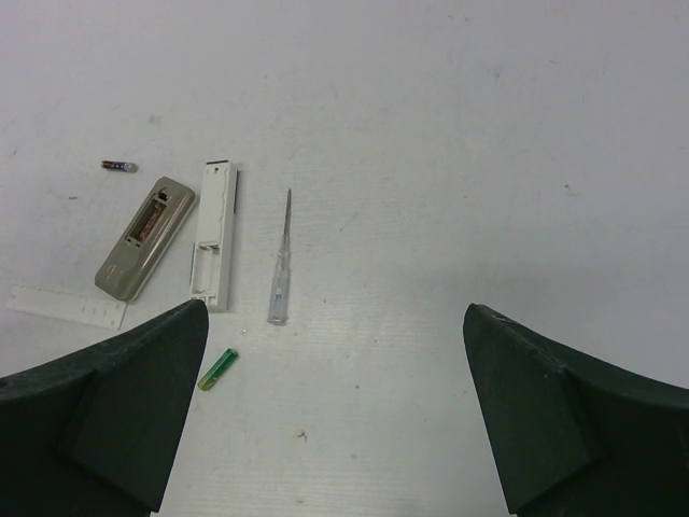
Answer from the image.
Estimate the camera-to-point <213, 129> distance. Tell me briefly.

Relative to the camera, point <213, 129> sits at a depth of 46.6 centimeters.

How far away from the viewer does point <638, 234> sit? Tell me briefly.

The camera is separated from point <638, 234> by 34.6 centimeters.

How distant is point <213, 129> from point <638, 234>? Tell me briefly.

The real-world distance between point <638, 234> and point <213, 129> is approximately 42.3 centimeters.

